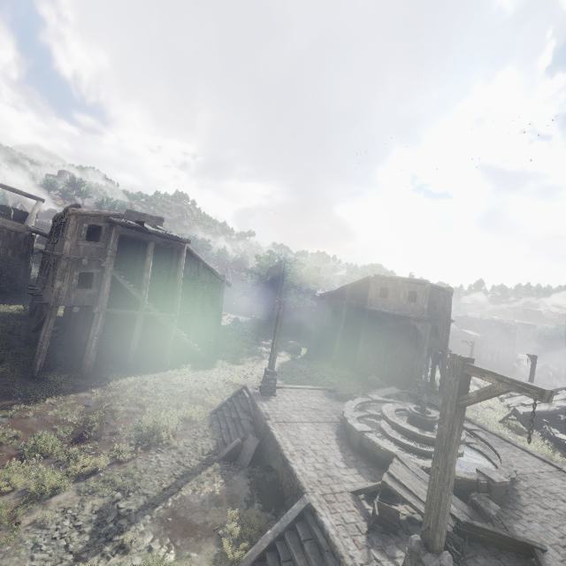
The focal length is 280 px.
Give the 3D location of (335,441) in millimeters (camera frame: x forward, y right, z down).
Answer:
(10906, 2028, 6118)

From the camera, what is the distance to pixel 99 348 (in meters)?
19.1

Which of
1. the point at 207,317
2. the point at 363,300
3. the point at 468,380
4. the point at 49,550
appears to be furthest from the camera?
the point at 363,300

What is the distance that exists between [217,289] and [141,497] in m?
17.7

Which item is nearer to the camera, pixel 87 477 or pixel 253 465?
pixel 87 477

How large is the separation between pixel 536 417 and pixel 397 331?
1120cm

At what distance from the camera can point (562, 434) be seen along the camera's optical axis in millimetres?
19000

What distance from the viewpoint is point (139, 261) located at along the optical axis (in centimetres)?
2034

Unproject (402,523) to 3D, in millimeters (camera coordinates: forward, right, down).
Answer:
(7363, 3118, 6247)

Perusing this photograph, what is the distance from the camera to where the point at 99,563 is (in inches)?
259

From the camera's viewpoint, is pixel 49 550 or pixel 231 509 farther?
pixel 231 509

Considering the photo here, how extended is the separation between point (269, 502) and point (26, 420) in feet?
35.9

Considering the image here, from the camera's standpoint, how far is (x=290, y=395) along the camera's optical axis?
48.6 feet

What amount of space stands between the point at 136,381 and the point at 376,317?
20749 mm

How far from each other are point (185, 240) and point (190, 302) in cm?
609

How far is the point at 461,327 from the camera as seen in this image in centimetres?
5931

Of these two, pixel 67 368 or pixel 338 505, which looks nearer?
pixel 338 505

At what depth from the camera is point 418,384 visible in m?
17.7

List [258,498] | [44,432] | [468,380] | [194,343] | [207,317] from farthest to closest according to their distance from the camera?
[207,317], [194,343], [44,432], [258,498], [468,380]

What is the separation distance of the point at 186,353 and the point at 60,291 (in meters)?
10.3

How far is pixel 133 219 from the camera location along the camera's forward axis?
32906 mm

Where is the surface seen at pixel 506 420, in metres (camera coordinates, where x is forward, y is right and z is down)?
(20.52, 16.19, 9.97)

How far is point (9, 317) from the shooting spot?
20.7 m
